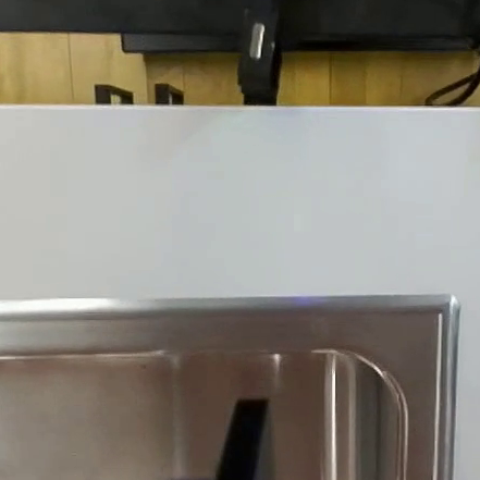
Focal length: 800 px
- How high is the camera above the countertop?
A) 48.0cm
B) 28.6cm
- A)
